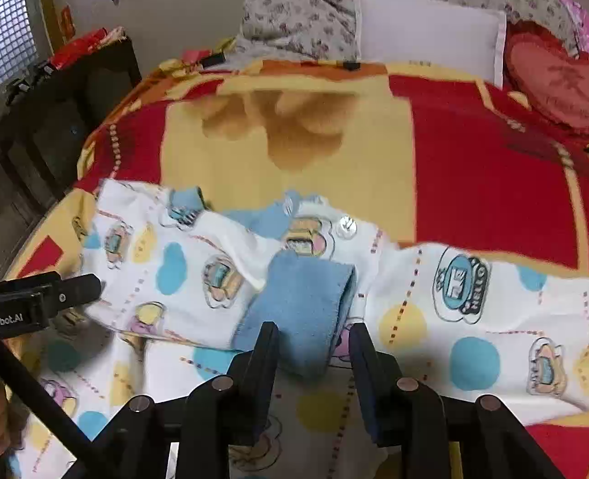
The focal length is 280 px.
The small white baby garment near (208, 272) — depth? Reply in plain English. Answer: About 5.9 inches from the camera.
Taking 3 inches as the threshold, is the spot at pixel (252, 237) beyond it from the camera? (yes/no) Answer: Yes
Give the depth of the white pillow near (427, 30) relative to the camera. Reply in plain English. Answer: 18.4 inches from the camera.
